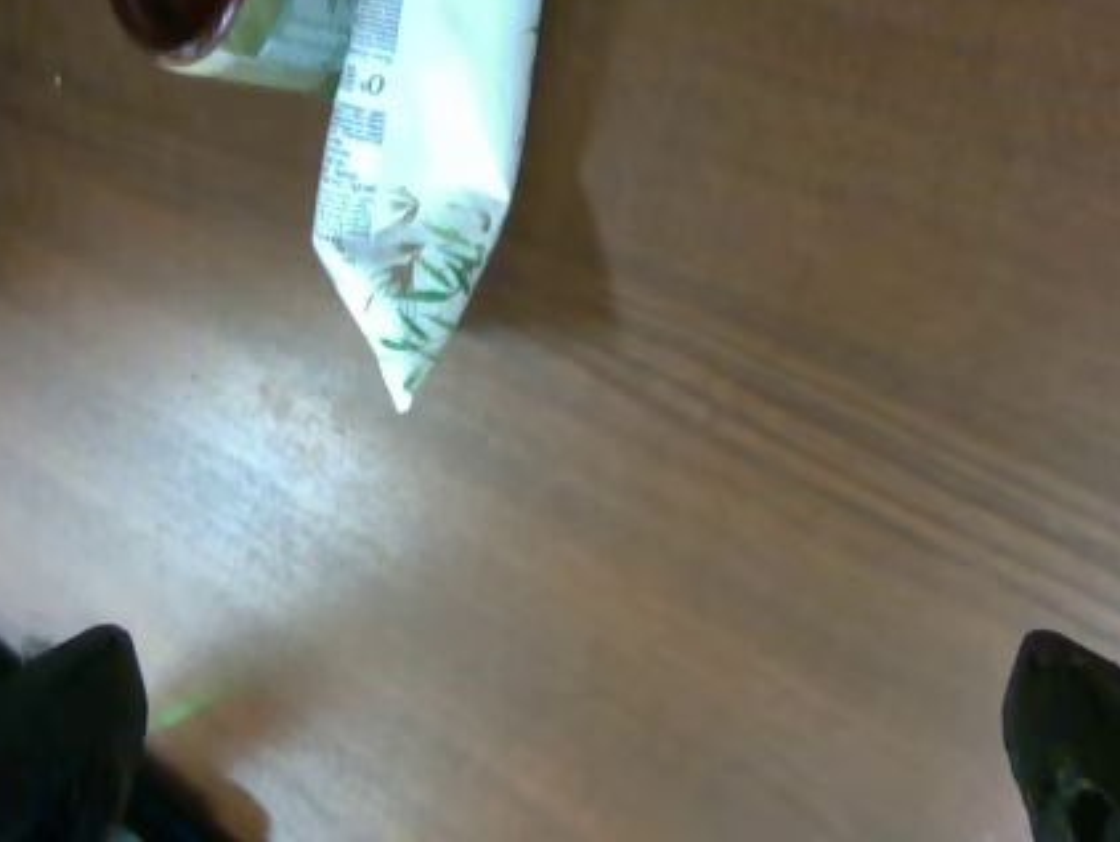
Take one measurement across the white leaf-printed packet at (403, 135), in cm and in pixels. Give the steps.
Real span ≈ 6.0 cm
Edge pixels: (334, 122), (519, 157)
Span in pixels = sqrt((519 - 334)^2 + (157 - 122)^2) = 188 px
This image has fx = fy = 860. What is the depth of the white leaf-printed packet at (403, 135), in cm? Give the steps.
Depth = focal length * real span / span in pixels = 860 * 6.0 / 188 = 27.4 cm
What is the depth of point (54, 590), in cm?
48.9
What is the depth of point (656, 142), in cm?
27.8
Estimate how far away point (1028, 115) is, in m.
0.227
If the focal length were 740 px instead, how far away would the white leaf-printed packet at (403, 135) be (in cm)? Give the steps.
Depth = focal length * real span / span in pixels = 740 * 6.0 / 188 = 23.6 cm
